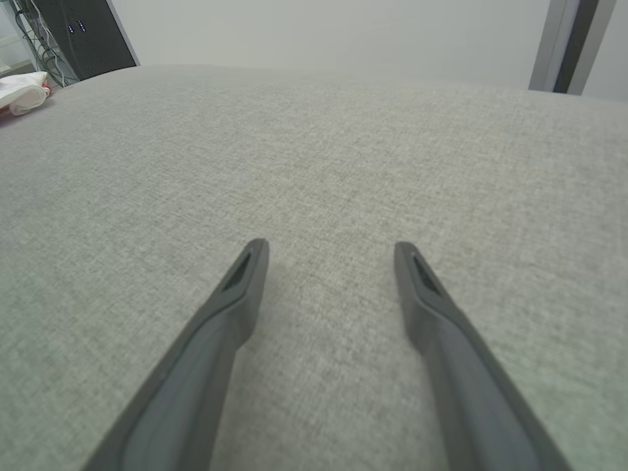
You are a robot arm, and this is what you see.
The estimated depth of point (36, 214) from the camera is seven inches.
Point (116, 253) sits five inches from the camera.
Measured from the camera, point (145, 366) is four inches away.
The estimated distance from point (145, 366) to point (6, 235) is five inches.
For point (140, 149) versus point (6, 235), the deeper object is point (140, 149).
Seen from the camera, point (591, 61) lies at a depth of fifteen inches.
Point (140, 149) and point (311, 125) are four inches apart.
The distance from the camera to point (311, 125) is eight inches.
